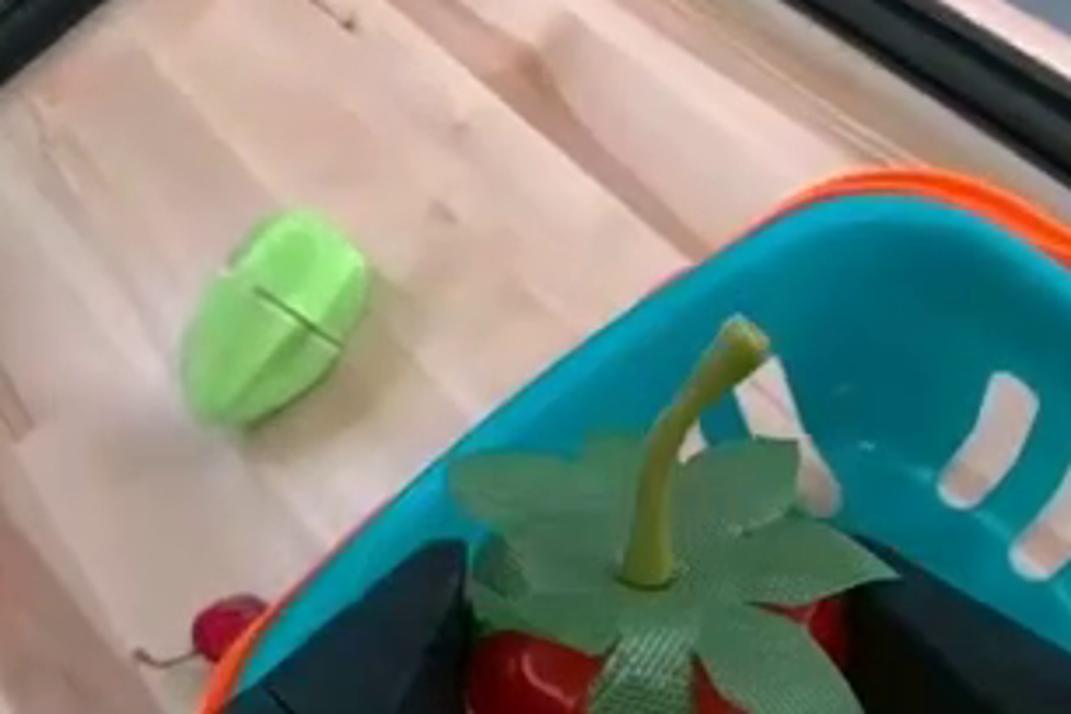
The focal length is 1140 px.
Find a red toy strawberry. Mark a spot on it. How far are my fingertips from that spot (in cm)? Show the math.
Where the fingertips would meet: at (663, 588), depth ≈ 10.9 cm
Red toy strawberry: at (659, 694), depth ≈ 8.5 cm
Ahead = object depth - fingertip depth = 8.5 - 10.9 = -2.4 cm
Right of the fingertips ≈ -0.3 cm
Down from the fingertips ≈ 0.4 cm
Distance = √(ahead² + right² + down²) = √((-2.4)² + (-0.3)² + 0.4²) = 2.5 cm
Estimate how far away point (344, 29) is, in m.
0.470
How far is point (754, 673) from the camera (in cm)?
8.6
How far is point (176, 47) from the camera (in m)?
0.494
